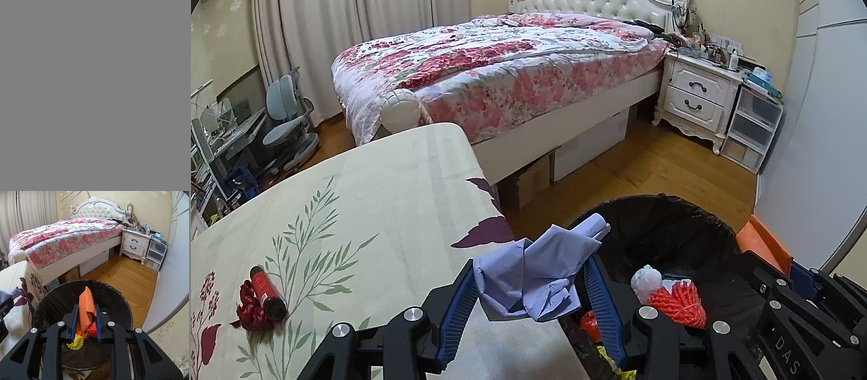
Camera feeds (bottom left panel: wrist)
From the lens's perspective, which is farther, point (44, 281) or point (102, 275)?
point (102, 275)

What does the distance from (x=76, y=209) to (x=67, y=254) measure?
236.0cm

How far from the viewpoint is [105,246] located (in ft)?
3.975

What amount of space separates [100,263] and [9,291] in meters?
1.327

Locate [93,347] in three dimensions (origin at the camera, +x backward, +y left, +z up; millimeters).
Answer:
(-210, -1, -174)

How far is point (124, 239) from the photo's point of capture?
1.438m

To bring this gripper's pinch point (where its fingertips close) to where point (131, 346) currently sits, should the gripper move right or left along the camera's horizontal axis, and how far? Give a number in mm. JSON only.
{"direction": "right", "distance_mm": 44}

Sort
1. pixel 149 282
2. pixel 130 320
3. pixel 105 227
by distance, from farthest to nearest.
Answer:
1. pixel 149 282
2. pixel 105 227
3. pixel 130 320

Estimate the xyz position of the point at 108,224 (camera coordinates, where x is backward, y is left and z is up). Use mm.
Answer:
(-1170, -247, 955)

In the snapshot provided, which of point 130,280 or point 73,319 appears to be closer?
point 73,319

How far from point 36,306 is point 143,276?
140.2 cm

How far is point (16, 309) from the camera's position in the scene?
0.458 ft

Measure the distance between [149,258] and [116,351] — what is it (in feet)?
5.692

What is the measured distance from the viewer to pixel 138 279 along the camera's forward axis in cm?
119.8

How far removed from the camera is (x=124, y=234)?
1385 mm

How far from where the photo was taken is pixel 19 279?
0.213m

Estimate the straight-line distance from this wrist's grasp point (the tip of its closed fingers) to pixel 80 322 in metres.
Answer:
0.035

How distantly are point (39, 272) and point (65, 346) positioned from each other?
423 millimetres

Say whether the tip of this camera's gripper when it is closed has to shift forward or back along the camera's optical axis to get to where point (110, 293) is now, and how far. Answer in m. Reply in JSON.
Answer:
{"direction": "forward", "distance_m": 0.160}

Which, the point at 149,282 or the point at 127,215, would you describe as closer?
the point at 149,282

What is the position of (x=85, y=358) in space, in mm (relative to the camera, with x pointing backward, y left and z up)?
(-172, 18, -186)

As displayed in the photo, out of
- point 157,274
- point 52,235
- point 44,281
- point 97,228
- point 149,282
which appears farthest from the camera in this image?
point 157,274

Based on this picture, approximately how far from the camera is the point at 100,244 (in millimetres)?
1109

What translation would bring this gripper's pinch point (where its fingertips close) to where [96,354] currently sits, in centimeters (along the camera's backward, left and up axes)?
(-5.1, -1.9, -14.1)

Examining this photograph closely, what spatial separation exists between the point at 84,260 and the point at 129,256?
3.367 ft

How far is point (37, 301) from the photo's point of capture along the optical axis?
292mm

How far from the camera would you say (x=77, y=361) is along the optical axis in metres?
0.160
